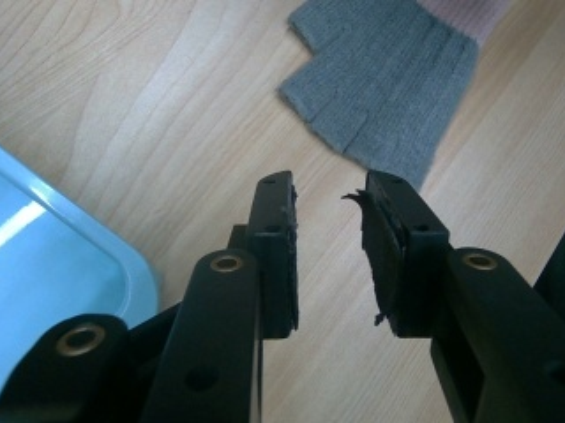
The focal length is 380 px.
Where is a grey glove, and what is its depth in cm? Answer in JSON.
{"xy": [389, 83], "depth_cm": 22.2}
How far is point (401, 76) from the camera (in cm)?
22.4
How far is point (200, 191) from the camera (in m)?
0.197
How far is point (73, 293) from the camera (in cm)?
17.9
